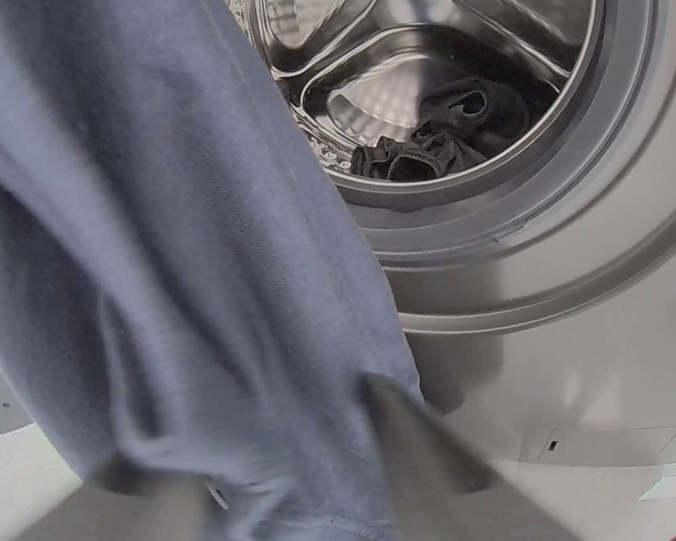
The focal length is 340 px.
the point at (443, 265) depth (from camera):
8.8 inches
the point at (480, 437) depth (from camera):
13.5 inches
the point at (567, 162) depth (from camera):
5.9 inches
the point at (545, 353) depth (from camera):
9.2 inches
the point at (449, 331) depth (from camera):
10.0 inches
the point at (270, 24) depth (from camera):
16.6 inches
